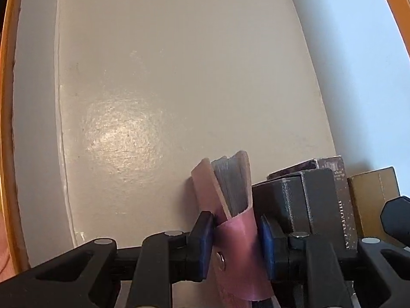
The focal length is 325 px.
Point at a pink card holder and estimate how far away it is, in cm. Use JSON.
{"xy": [236, 236], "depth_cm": 13.3}
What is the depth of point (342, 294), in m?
0.066
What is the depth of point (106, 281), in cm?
7.7
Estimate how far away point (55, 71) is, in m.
0.189
